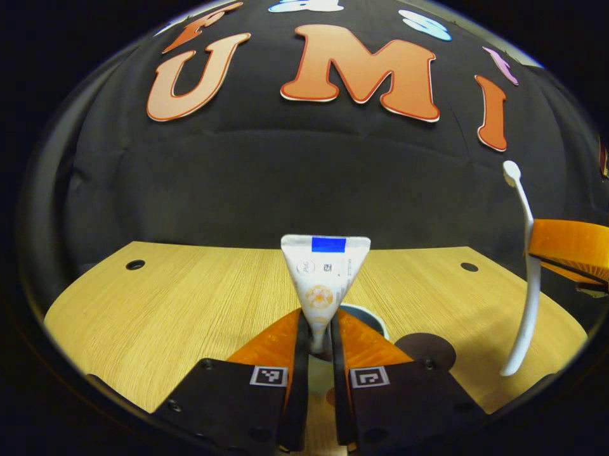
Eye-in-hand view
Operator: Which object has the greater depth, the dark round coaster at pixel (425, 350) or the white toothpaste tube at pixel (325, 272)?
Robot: the dark round coaster
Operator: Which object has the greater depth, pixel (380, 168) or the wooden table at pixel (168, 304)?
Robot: pixel (380, 168)
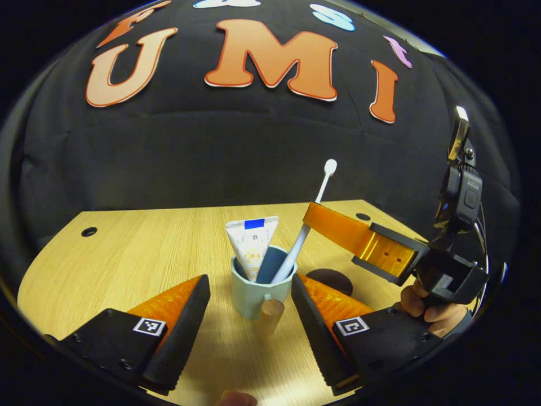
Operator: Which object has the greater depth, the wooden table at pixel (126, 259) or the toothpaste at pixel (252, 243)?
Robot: the wooden table
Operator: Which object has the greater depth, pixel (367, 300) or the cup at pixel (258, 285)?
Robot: pixel (367, 300)
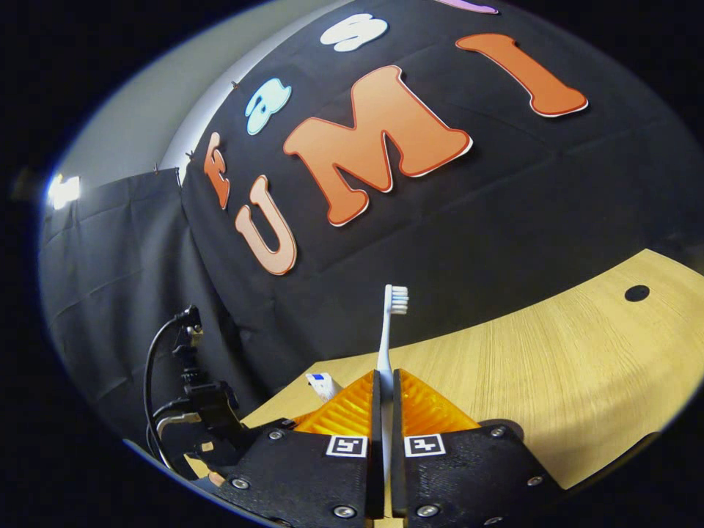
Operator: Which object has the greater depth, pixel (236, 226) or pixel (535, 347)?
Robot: pixel (236, 226)
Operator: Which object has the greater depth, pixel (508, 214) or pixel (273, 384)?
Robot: pixel (273, 384)
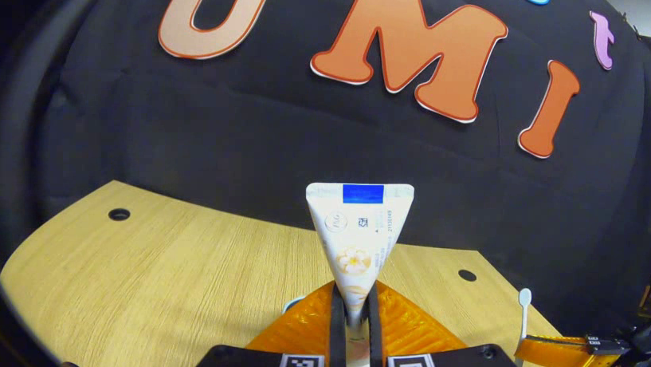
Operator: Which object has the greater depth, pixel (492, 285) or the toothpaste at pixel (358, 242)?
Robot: pixel (492, 285)
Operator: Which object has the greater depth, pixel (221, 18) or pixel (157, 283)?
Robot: pixel (221, 18)
